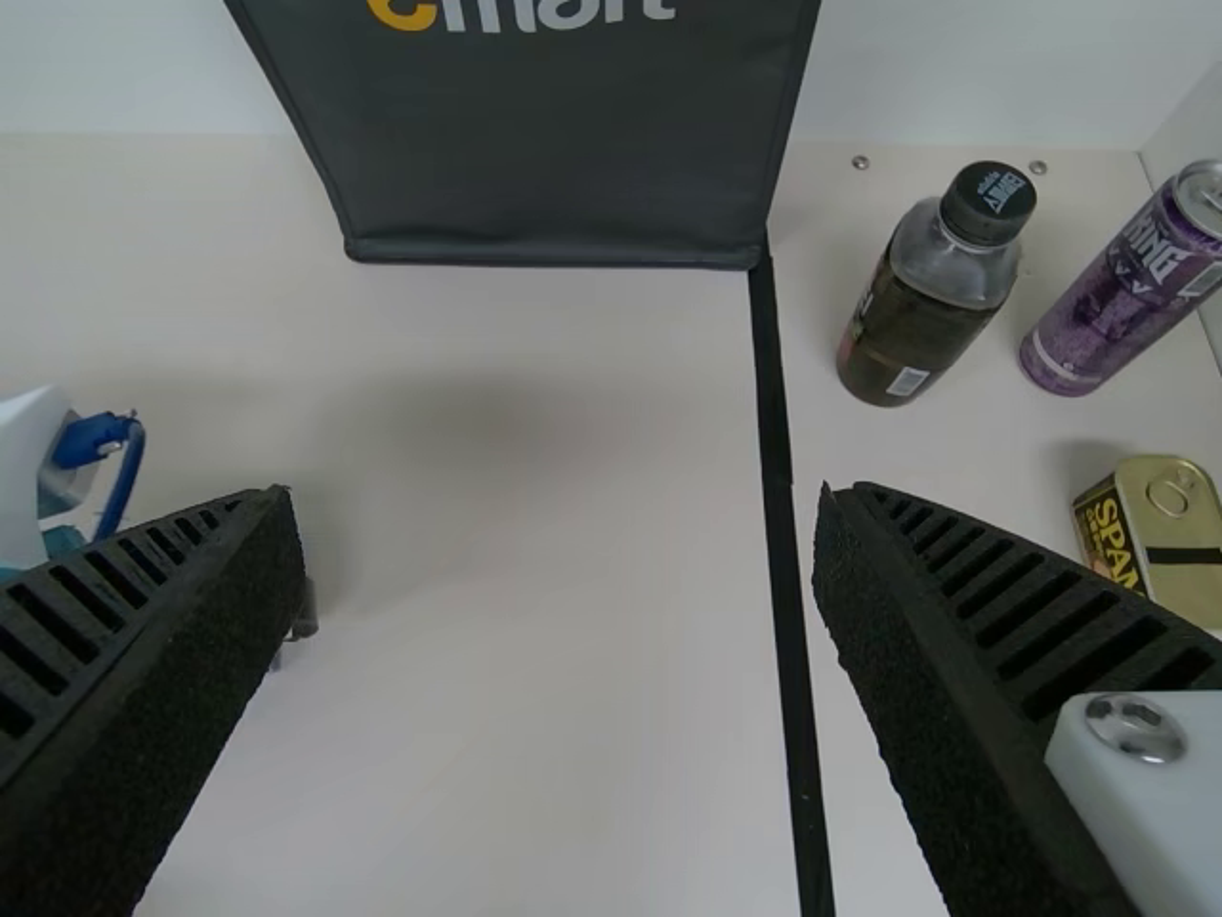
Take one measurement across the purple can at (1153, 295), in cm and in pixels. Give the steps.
Physical size ≈ 5.8 cm
Endpoints: (1104, 249), (1181, 321)
Size in the image = √((1181 - 1104)² + (321 - 249)²) = 105 px
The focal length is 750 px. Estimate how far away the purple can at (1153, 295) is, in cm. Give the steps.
Distance = focal length × physical size / size in the image = 750 × 5.8 / 105 = 41.4 cm
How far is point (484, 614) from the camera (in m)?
0.436
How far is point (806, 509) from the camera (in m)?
0.466
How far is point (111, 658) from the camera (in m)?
0.074
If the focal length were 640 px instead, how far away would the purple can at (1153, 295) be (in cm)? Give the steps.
Distance = focal length × physical size / size in the image = 640 × 5.8 / 105 = 35.4 cm
